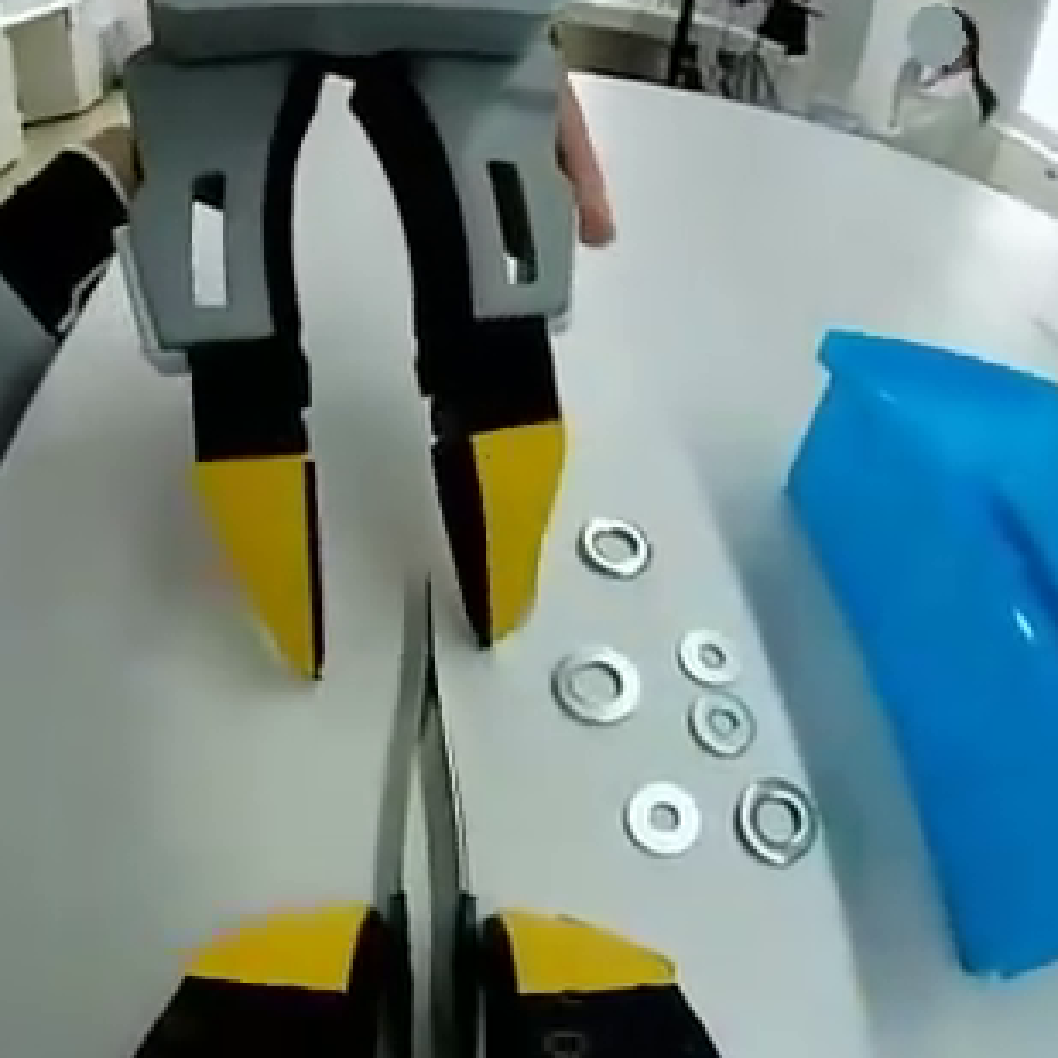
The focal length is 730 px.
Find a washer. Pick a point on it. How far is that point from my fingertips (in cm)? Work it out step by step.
Where the fingertips would meet: at (458, 919), depth ~ 12.5 cm
Washer: at (611, 707), depth ~ 15.5 cm
Forward = object depth - fingertip depth = 15.5 - 12.5 = 3.0 cm
Right of the fingertips ~ 3.4 cm
Down from the fingertips ~ -3.6 cm
Distance = sqrt(forward**2 + right**2 + down**2) = sqrt(3.0**2 + 3.4**2 + (-3.6)**2) = 5.8 cm
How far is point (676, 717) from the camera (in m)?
0.155
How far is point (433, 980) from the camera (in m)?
0.117
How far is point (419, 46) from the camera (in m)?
0.111
